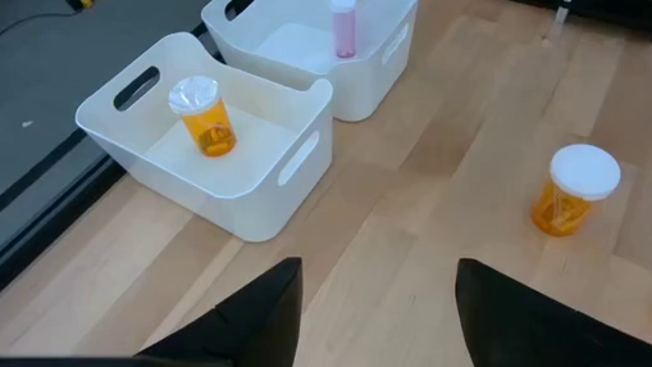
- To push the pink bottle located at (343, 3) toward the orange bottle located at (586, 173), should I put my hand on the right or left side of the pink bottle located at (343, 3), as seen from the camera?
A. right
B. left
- B.
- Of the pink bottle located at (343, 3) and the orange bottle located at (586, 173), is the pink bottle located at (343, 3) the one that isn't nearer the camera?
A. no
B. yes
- B.
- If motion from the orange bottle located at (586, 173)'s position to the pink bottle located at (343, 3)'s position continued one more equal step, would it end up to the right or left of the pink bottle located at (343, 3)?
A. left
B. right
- A.
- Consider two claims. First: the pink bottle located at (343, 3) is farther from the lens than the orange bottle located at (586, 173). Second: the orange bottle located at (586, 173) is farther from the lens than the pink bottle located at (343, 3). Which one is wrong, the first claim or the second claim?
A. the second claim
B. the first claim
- A.
